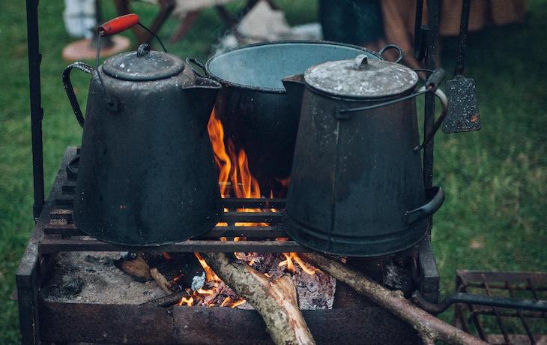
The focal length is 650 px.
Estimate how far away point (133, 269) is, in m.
2.279
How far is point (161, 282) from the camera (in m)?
2.180
